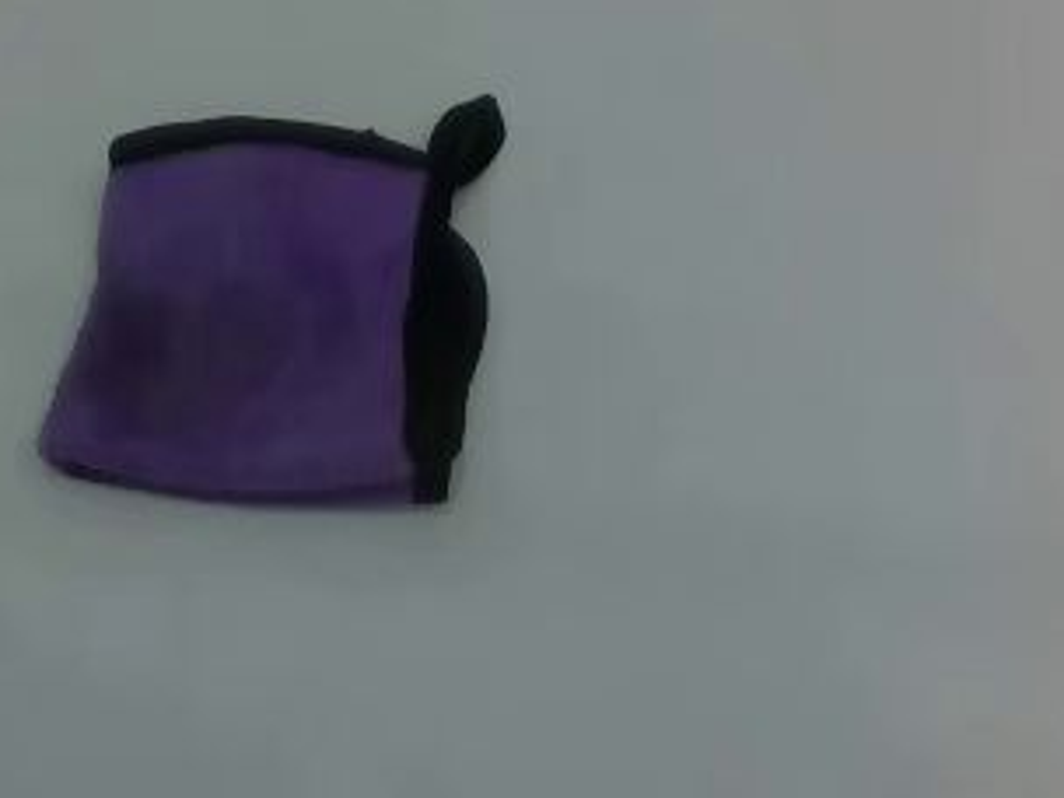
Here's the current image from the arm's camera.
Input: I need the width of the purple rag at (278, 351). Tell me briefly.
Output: 10.9 cm
